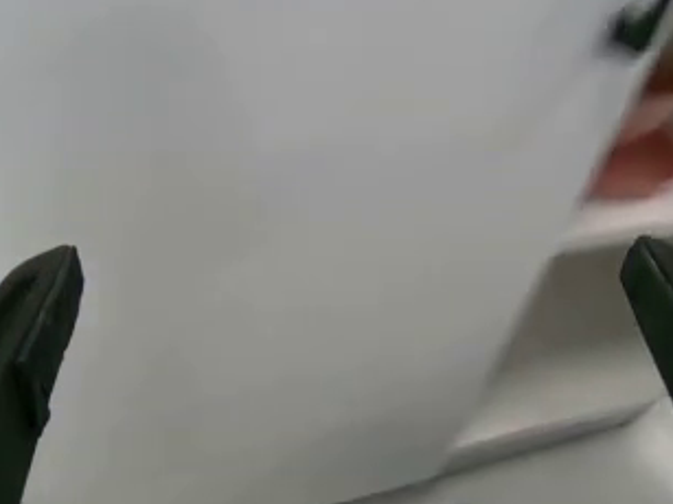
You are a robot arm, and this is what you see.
Can you tell me whether the spot at pixel [617, 66] or the spot at pixel [108, 180] is closer to the camera?
Answer:
the spot at pixel [108, 180]
Quick one: how much further out is the spot at pixel [562, 161] than the spot at pixel [288, 66]?
Answer:
12.4 centimetres
Quick one: depth of the spot at pixel [564, 360]?
Answer:
83.8 centimetres
